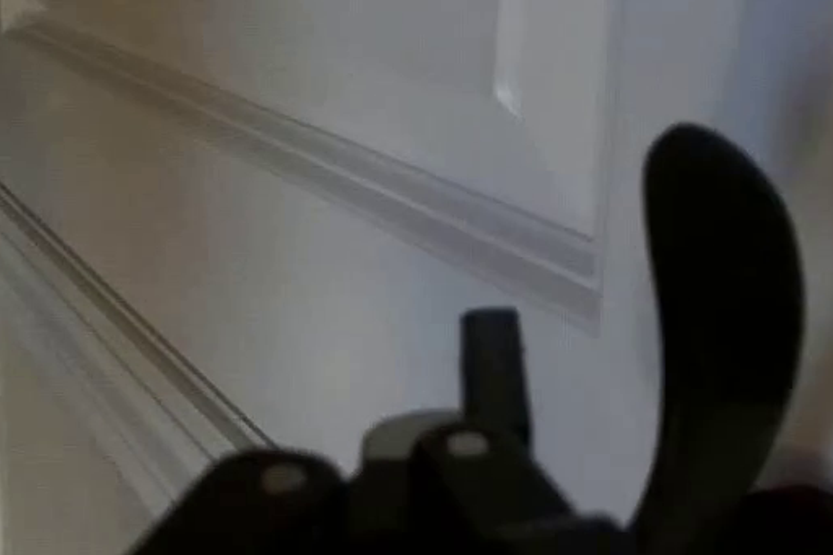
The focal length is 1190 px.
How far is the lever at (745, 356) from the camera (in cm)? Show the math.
True size: about 2.1 cm
Opposite edges: (661, 353), (801, 358)
Size in the image = sqrt((801 - 661)^2 + (358 - 353)^2) = 140 px
Distance = focal length * true size / size in the image = 1190 * 2.1 / 140 = 17.9 cm
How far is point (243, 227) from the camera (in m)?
0.479
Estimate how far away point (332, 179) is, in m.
0.402
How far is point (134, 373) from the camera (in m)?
0.606
